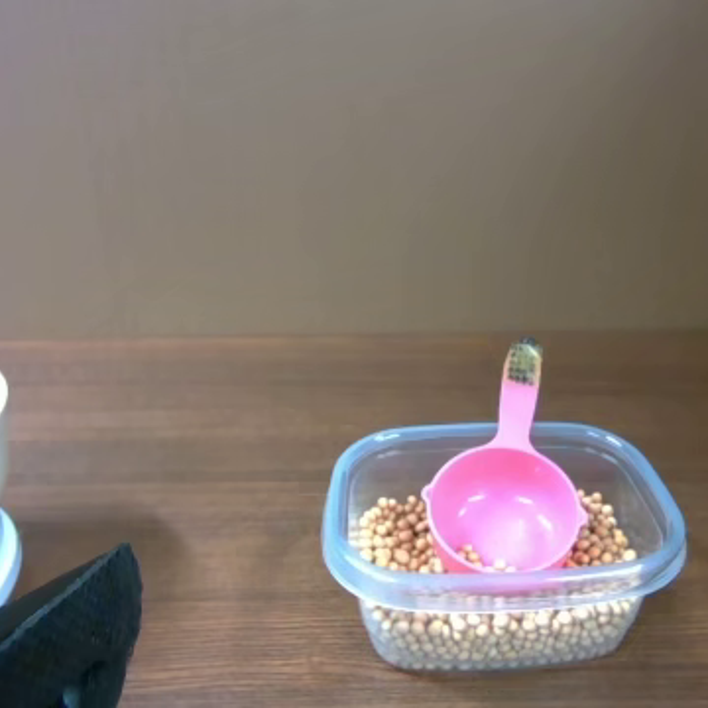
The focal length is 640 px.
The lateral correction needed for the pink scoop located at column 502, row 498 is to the right.
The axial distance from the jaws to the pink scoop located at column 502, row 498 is 20.0 cm.
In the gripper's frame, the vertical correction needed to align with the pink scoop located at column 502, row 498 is 13.6 cm down.
